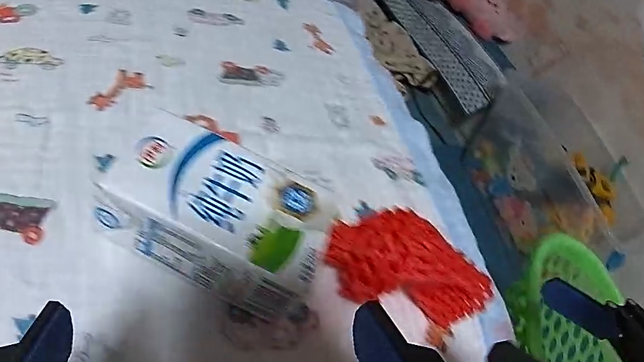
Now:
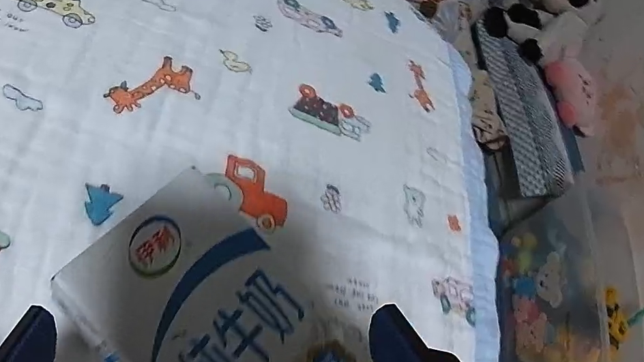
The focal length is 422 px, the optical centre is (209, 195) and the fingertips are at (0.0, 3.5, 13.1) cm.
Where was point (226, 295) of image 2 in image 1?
[207, 168]
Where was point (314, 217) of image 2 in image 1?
[262, 139]
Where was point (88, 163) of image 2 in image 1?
[92, 144]
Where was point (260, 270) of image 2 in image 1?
[224, 152]
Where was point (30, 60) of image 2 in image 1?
[28, 96]
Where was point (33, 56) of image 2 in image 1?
[29, 93]
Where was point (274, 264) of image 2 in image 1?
[233, 148]
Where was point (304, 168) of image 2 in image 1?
[243, 111]
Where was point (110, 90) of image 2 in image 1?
[91, 99]
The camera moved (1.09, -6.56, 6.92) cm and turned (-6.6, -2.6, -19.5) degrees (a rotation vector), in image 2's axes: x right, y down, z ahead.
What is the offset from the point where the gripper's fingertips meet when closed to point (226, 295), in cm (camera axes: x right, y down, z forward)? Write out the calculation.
In image 1: (207, 168)
Lens distortion: small
With the camera's turn undone = (207, 168) rotated by (6.6, 2.6, 19.5) degrees = (243, 124)
Shift in y = 124 − 295 = -171 px
Pixels from centre = 124 − 195 = -71 px
Depth = (focal length × move down − pixels from centre × move ahead) ÷ shift = (422 × (-6.56) − (-71) × 6.92) ÷ (-171) = (-2768.32 − (-491.32)) ÷ (-171) = -2277 ÷ (-171) = 13.3 cm
Right of the camera = (x − centre x) × depth ÷ focal length = (226 − 209) × 13.3 ÷ 422 = 0.5 cm
Down from the camera = (y − centre y) × depth ÷ focal length = (295 − 195) × 13.3 ÷ 422 = 3.2 cm
Offset = (right, down, depth) − fingertips = (0.5, 3.2, 13.3) − (0.0, 3.5, 13.1) = (0.5, -0.3, 0.2) cm
Between the fingers? yes
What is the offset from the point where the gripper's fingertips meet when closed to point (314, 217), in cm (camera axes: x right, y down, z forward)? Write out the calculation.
In image 1: (262, 139)
Lens distortion: small
With the camera's turn undone = (262, 139) rotated by (6.6, 2.6, 19.5) degrees = (307, 114)
Shift in y = 114 − 217 = -103 px
Pixels from centre = 114 − 195 = -81 px
Depth = (focal length × move down − pixels from centre × move ahead) ÷ shift = (422 × (-6.56) − (-81) × 6.92) ÷ (-103) = (-2768.32 − (-560.52)) ÷ (-103) = -2207.8 ÷ (-103) = 21.4 cm
Right of the camera ≈ 5.5 cm
Down from the camera ≈ 1.1 cm
Offset = (right, down, depth) − fingertips = (5.5, 1.1, 21.4) − (0.0, 3.5, 13.1) = (5.5, -2.4, 8.3) cm
Between the fingers? no
